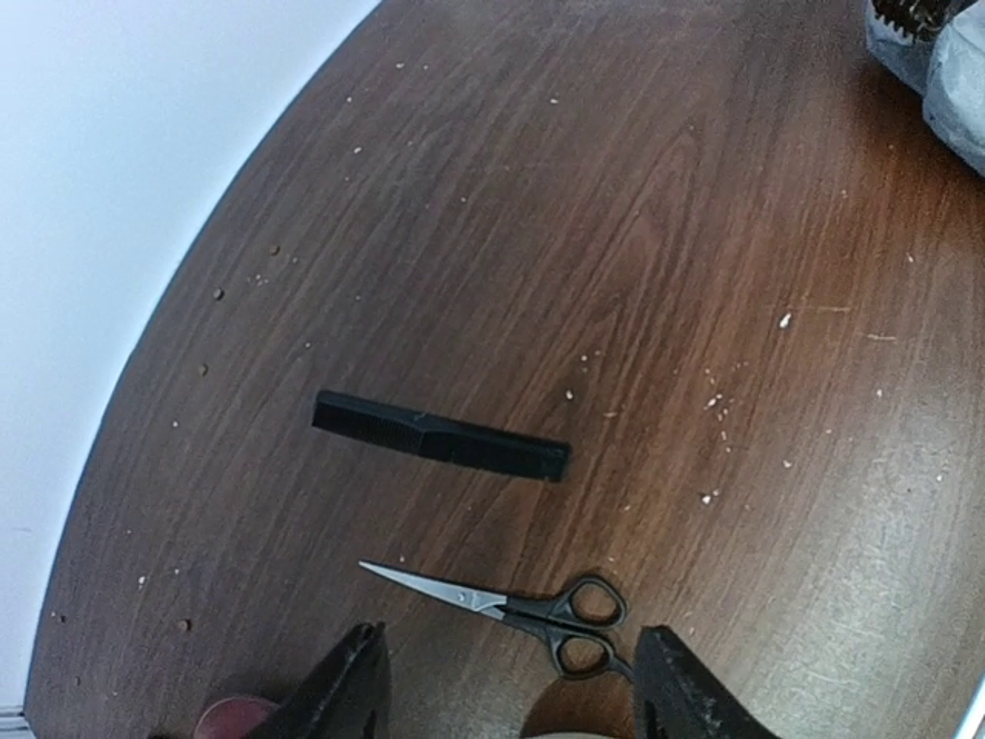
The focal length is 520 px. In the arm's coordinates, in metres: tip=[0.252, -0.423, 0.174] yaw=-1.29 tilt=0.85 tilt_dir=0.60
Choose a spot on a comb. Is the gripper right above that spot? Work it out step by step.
Comb: pixel (442, 438)
Where the gripper would land: (617, 607)
Gap right in the image ≈ -0.095 m
Gap up in the image ≈ 0.093 m
Image right, in the arm's axes = (cos(yaw), sin(yaw)) = (cos(-1.29), sin(-1.29)) = (0.277, -0.961)
Image up, in the arm's axes = (-sin(yaw), cos(yaw)) = (0.961, 0.277)
Move = gap right * image right + gap up * image up = -0.095 * (0.277, -0.961) + 0.093 * (0.961, 0.277) = (0.063, 0.117) m
Goal = tip + move = (0.252, -0.423) + (0.063, 0.117) = (0.315, -0.306) m
Distance to move = sqrt(0.063^2 + 0.117^2) = 0.133 m
Lined up (within 0.02 m)? 0.133 >= 0.02, so no
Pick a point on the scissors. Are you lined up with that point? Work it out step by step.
Scissors: pixel (508, 604)
Where the gripper would land: (617, 607)
Gap right in the image ≈ -0.055 m
Gap up in the image ≈ 0.002 m
Image right, in the arm's axes = (cos(yaw), sin(yaw)) = (cos(-1.29), sin(-1.29)) = (0.277, -0.961)
Image up, in the arm's axes = (-sin(yaw), cos(yaw)) = (0.961, 0.277)
Move = gap right * image right + gap up * image up = -0.055 * (0.277, -0.961) + 0.002 * (0.961, 0.277) = (-0.013, 0.053) m
Goal = tip + move = (0.252, -0.423) + (-0.013, 0.053) = (0.239, -0.370) m
Distance to move = sqrt((-0.013)^2 + 0.053^2) = 0.055 m
Lined up (within 0.02 m)? 0.055 >= 0.02, so no
